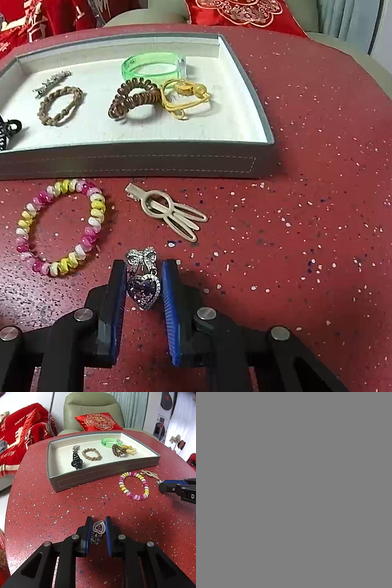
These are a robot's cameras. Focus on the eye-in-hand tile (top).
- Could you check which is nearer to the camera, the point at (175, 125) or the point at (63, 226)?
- the point at (63, 226)
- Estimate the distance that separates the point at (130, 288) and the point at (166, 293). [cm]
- 3.2 centimetres
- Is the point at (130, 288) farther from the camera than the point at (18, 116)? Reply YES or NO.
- NO
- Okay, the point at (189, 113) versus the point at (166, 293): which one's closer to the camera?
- the point at (166, 293)
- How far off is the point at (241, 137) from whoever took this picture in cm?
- 20.1 centimetres
